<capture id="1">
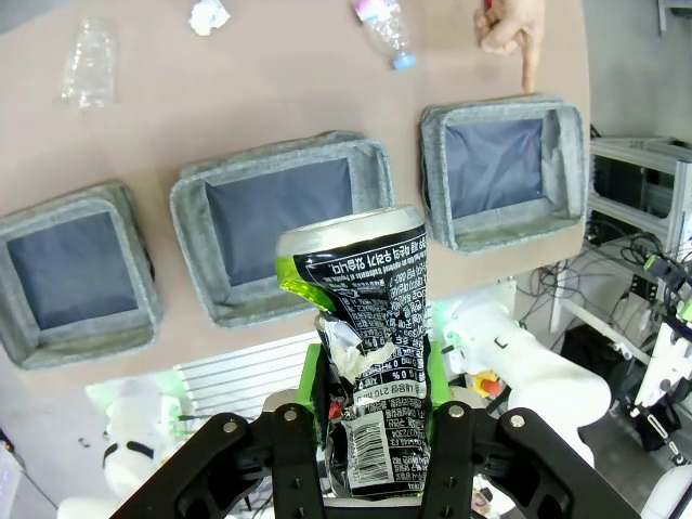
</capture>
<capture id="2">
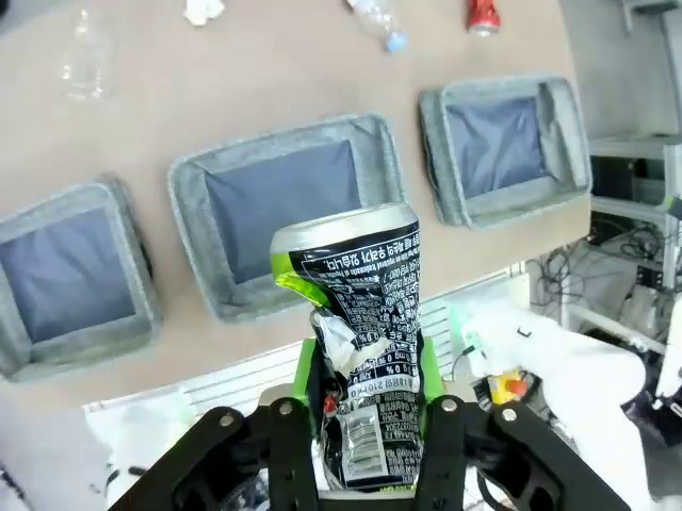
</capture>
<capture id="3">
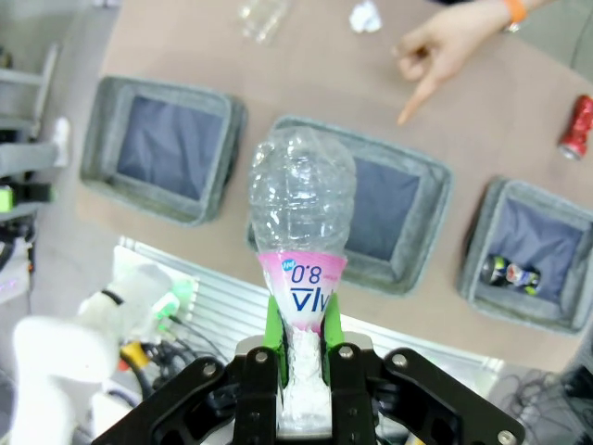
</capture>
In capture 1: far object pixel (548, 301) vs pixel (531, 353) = pixel (548, 301)
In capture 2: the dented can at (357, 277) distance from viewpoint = 11 centimetres
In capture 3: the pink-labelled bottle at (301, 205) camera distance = 13 centimetres
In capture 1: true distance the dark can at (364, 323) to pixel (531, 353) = 71 centimetres
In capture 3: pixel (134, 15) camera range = 56 centimetres
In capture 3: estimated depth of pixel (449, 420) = 8 centimetres
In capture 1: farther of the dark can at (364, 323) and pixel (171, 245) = pixel (171, 245)
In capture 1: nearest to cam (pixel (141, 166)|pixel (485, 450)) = pixel (485, 450)
